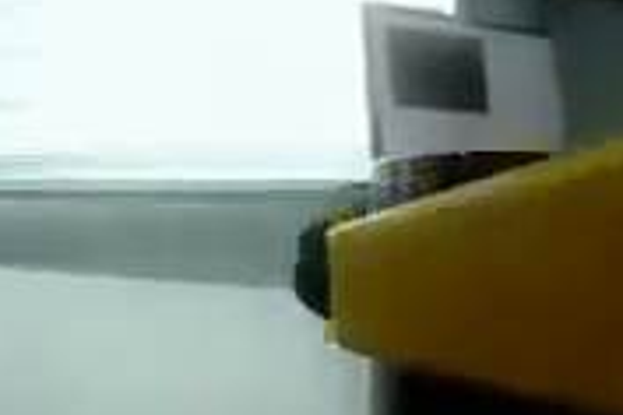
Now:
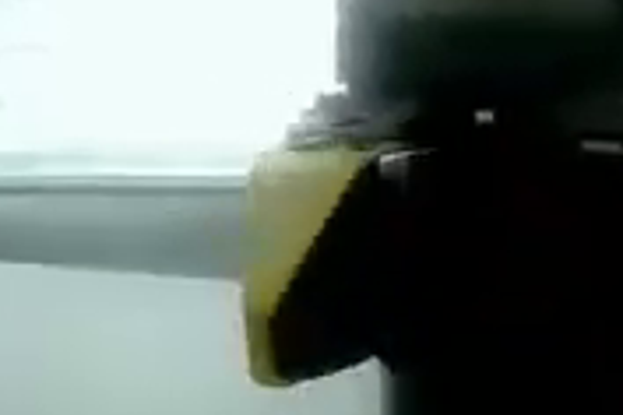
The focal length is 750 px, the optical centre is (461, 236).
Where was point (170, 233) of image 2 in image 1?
[159, 238]
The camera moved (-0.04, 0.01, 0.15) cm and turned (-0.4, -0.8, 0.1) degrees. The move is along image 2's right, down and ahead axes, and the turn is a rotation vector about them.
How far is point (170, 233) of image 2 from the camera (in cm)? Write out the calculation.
In image 1: (159, 238)
Lens distortion: too large to triangulate
Estimated depth ≈ 144.7 cm
